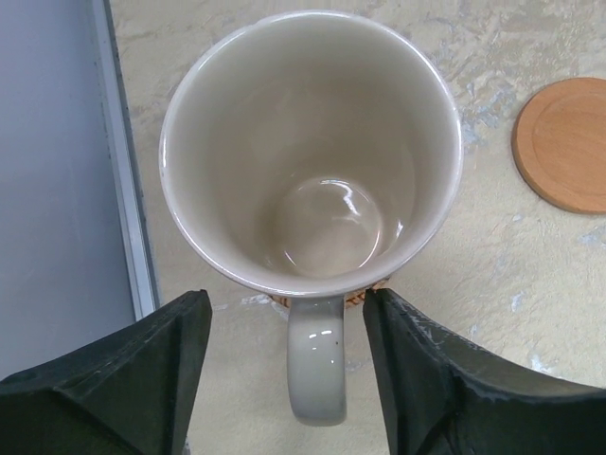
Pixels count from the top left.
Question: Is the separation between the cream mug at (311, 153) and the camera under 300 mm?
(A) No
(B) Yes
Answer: (B) Yes

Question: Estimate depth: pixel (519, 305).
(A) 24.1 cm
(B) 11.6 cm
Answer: (A) 24.1 cm

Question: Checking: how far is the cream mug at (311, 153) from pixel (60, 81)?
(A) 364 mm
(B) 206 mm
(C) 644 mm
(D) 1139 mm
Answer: (B) 206 mm

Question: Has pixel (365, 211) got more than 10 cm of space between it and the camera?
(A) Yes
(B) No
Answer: (A) Yes

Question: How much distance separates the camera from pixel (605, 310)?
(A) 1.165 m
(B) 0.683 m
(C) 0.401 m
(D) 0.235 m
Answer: (D) 0.235 m

